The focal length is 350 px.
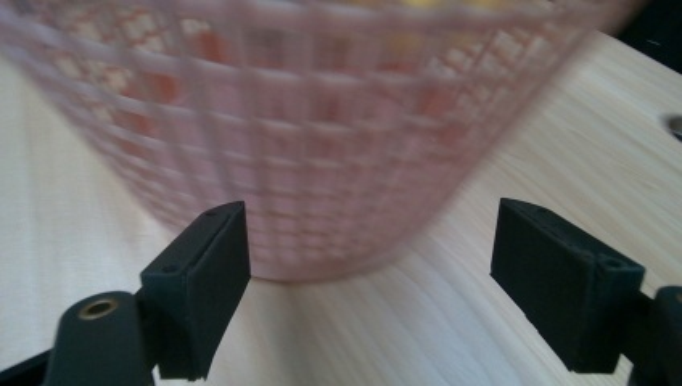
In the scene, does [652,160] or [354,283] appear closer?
[354,283]

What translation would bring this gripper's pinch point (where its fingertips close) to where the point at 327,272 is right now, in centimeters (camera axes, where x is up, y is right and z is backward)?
(-3.1, -1.5, -5.4)

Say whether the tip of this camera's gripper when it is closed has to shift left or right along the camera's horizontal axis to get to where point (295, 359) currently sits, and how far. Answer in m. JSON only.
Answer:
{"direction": "left", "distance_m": 0.027}

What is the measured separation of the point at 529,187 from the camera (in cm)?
21.8

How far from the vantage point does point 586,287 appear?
0.07m

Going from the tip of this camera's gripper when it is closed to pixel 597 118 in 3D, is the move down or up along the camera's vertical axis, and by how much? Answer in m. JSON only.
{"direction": "up", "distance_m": 0.065}

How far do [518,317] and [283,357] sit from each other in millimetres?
110

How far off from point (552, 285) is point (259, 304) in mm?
118

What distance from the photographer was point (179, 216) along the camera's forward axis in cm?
15.1

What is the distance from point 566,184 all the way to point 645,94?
0.544 feet

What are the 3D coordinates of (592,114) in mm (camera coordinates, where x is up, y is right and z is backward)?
(62, 200, -275)

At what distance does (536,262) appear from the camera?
8.1 cm

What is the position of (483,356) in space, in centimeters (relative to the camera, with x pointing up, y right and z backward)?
(-7.2, 6.2, -15.2)

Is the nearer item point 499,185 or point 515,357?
point 515,357

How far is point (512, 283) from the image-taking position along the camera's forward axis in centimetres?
9.1

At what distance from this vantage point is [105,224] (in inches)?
6.71

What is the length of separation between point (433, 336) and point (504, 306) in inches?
1.60

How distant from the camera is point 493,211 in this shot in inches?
7.98

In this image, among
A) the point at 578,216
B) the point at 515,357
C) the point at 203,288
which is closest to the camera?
the point at 203,288

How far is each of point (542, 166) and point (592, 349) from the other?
189 millimetres

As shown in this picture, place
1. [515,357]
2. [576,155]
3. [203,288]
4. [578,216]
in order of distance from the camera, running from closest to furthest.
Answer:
[203,288] → [515,357] → [578,216] → [576,155]

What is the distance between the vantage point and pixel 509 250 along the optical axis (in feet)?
0.30

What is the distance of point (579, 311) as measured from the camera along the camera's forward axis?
6.9cm

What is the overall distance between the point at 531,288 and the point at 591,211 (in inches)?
6.56

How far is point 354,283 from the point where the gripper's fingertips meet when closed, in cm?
6.5

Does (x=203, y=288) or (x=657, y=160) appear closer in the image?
(x=203, y=288)

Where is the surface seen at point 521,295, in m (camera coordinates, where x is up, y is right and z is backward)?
(-0.026, 0.045, -0.087)
